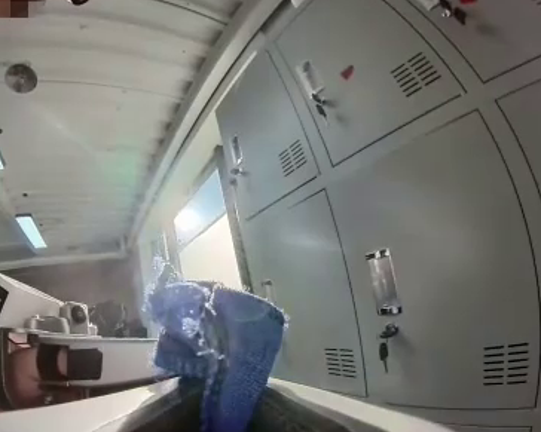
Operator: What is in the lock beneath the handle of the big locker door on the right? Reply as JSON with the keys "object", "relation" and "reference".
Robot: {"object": "key", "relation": "in", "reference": "locker lock"}
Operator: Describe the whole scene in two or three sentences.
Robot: A crumpled blue cloth with frayed edges is in the foreground, held up by the dark gripper. Behind it is a wall of grey metal lockers with vent slots, handles and keys. A bright opening, a pale ceiling and a cluttered work surface can be seen to the left.
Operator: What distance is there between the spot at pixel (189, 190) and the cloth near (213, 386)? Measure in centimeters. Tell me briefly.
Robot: approx 281.5 centimetres
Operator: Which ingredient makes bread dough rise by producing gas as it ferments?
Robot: Yeast
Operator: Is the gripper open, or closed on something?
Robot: Closed on something
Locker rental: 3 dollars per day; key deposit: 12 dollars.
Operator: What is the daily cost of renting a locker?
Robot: 3 dollars
